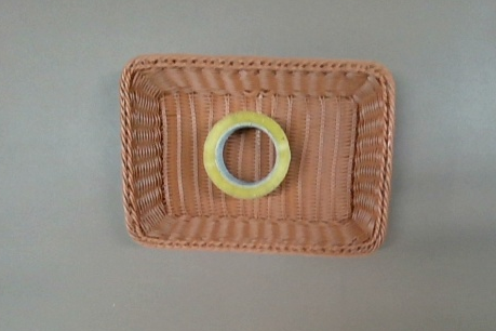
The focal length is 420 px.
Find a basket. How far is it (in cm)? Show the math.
Pixel: (332, 105)
Edges: (122, 149), (391, 159)
Size in the image = √((391 − 122)² + (159 − 149)²) = 269 px
True size ≈ 34.8 cm
Distance from the camera = focal length × true size ÷ size in the image = 420 × 34.8 ÷ 269 = 54.3 cm
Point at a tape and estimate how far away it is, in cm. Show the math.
Pixel: (239, 188)
Edges: (203, 155), (290, 155)
Size in the image = 290 − 203 = 87 px
True size ≈ 11.2 cm
Distance from the camera = focal length × true size ÷ size in the image = 420 × 11.2 ÷ 87 = 54.1 cm
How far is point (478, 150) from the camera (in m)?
0.588
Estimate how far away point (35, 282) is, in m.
0.640
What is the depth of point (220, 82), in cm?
55.7
